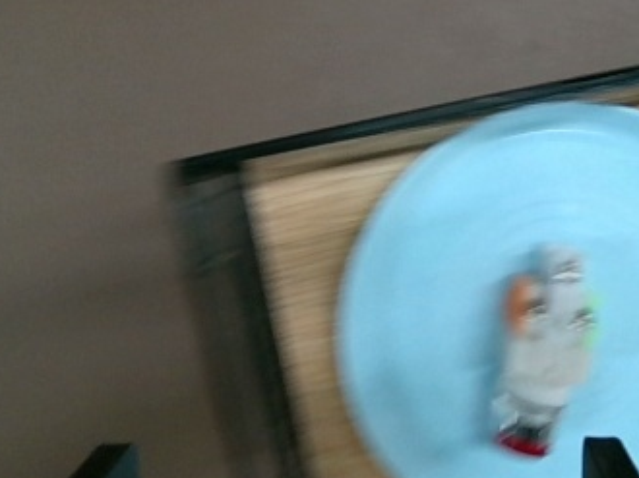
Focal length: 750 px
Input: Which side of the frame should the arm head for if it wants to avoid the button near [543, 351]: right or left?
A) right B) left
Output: B)
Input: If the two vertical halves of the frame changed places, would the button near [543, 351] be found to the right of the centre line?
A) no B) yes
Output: A)
